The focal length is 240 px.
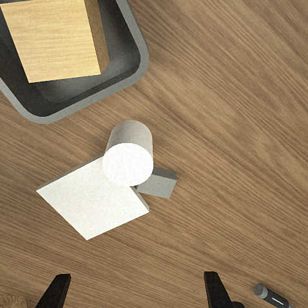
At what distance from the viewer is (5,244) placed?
1.068 feet

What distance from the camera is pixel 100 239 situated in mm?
326

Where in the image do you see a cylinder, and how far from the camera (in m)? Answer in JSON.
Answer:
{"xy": [129, 154], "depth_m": 0.205}

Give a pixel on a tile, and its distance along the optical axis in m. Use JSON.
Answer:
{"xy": [92, 199], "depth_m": 0.281}

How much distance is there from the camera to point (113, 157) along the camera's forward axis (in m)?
0.206

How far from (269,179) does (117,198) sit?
18.0 centimetres

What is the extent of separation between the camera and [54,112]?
204 millimetres

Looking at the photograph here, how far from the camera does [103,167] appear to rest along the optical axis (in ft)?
0.692

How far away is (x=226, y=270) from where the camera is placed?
0.367 meters

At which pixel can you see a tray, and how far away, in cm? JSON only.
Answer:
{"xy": [56, 94], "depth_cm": 22.9}

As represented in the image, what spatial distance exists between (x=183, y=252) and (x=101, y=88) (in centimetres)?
25.5

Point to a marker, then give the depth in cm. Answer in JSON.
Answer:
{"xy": [271, 296], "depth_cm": 37.6}

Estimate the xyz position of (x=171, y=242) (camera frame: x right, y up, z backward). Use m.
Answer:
(0.023, -0.122, -0.333)

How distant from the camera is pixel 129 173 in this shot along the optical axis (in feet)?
0.705

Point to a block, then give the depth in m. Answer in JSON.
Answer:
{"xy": [158, 183], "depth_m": 0.263}

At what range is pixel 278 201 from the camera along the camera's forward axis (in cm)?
30.3

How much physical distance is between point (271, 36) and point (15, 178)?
29.4 centimetres

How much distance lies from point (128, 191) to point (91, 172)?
0.045m

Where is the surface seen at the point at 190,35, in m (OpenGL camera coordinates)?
(0.031, 0.102, -0.209)
